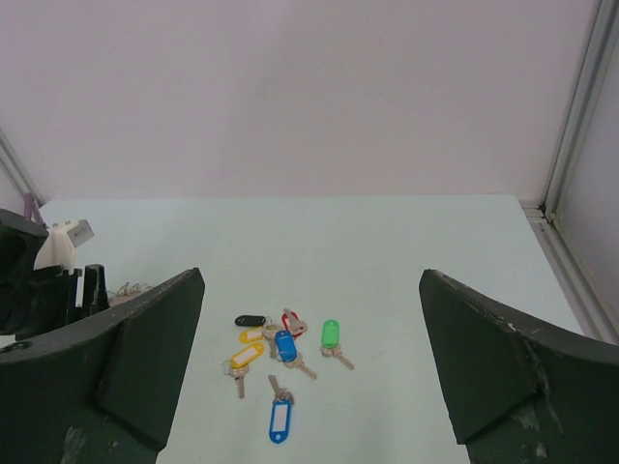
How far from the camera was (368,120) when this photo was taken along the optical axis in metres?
0.693

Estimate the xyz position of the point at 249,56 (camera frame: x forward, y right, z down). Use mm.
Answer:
(661, -114, -313)

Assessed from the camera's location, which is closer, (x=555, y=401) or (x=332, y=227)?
(x=555, y=401)

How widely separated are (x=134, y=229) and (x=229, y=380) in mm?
451

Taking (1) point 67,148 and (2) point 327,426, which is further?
(1) point 67,148

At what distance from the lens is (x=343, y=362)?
0.473 meters

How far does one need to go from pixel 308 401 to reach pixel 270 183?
0.490 m

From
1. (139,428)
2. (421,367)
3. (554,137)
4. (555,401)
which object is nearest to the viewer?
(555,401)

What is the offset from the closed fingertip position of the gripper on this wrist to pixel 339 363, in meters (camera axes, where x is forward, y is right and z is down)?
(0.324, 0.034, 0.145)

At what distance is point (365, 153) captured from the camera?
0.734 m

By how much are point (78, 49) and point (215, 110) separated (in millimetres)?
276

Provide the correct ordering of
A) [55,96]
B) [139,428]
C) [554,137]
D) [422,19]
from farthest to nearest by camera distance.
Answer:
[55,96] > [554,137] > [422,19] > [139,428]

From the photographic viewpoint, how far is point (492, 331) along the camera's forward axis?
0.298 ft

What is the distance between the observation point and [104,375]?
81 millimetres

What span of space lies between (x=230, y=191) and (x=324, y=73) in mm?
332

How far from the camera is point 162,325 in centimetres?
11.1

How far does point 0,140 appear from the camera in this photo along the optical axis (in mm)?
857

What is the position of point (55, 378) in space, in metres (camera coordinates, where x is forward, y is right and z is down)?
(0.066, -0.045, 0.025)

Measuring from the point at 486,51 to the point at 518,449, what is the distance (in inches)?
25.80

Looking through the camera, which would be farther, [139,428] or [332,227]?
[332,227]

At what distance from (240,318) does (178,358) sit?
17.24 inches

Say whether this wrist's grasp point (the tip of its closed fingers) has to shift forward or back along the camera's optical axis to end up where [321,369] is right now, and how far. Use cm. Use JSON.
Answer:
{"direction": "forward", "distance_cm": 32.1}

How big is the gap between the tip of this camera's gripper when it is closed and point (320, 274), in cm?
46.6

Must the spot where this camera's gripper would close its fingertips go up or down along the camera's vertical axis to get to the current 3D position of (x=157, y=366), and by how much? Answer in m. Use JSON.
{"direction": "down", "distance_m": 0.021}

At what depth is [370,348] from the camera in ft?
1.599

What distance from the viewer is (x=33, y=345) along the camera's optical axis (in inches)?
3.04

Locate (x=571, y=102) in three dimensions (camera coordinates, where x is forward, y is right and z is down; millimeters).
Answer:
(613, 422, -216)
